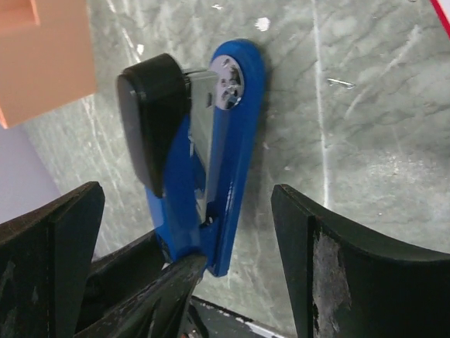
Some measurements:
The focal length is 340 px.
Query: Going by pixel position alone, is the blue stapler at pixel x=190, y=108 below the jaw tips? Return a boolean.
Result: False
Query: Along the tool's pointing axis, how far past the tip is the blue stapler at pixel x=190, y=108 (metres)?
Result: 0.033 m
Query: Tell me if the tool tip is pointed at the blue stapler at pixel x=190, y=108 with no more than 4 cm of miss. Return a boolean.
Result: True
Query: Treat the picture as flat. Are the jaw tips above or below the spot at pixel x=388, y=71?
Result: Below
